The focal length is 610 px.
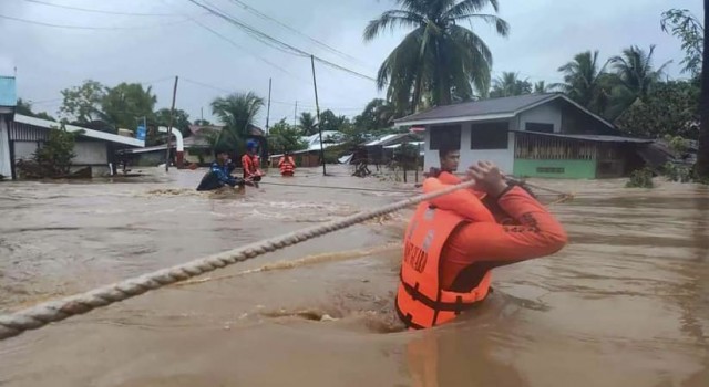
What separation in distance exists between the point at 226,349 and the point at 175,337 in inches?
18.4

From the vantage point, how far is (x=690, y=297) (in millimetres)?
4309

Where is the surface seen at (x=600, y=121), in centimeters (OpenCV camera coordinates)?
(1016, -299, 2500)

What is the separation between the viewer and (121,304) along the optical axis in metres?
4.40

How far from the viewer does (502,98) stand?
26953 mm

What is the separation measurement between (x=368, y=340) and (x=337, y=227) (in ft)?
3.04

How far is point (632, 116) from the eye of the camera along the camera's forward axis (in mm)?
27688

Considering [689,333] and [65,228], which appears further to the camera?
[65,228]

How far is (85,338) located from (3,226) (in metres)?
7.05

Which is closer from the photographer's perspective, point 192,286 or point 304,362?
point 304,362

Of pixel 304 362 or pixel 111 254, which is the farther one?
pixel 111 254

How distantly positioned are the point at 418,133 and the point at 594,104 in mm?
10486

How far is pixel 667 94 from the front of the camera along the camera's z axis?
88.1ft

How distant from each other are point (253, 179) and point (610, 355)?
1343 centimetres

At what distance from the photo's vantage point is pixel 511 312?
357 centimetres

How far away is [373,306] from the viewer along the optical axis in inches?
183

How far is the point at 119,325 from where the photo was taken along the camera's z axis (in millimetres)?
3744

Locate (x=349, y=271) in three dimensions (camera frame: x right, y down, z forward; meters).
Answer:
(-0.05, 0.78, 6.08)

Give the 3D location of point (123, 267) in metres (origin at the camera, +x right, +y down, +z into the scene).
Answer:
(-2.38, 0.76, 6.25)

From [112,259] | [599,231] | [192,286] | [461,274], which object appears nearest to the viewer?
[461,274]

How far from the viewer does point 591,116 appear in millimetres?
24922

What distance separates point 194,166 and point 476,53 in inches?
719

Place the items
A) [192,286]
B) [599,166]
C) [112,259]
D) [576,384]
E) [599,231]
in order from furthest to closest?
1. [599,166]
2. [599,231]
3. [112,259]
4. [192,286]
5. [576,384]
